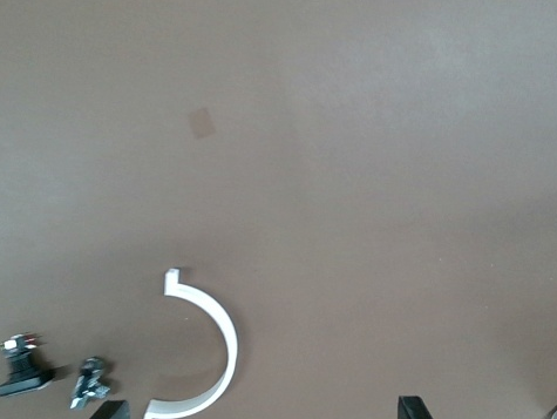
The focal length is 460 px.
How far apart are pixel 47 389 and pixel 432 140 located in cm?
53.6

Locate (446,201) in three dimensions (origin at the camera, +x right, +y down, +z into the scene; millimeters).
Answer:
(193, -9, 517)

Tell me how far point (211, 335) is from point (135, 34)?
13.43 inches

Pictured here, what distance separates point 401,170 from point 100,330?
1.293ft

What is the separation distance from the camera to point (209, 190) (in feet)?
1.680

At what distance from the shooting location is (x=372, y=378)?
541 mm

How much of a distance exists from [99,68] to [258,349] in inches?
14.10

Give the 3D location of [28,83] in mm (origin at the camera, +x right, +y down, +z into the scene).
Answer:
(-264, -132, 496)

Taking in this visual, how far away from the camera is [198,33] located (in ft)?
1.615

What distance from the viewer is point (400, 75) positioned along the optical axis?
0.500 metres

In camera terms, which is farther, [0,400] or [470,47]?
[0,400]

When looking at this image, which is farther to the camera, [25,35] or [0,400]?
[0,400]

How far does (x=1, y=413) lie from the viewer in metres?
0.540

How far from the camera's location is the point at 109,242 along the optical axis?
1.698ft

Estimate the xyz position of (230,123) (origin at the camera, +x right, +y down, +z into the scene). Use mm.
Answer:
(-52, -92, 504)

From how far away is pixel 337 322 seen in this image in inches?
20.96

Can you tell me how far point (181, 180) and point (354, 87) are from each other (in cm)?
21.6

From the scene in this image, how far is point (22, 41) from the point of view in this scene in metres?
0.491

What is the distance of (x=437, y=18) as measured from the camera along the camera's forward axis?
1.617 feet

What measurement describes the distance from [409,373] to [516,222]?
0.222m
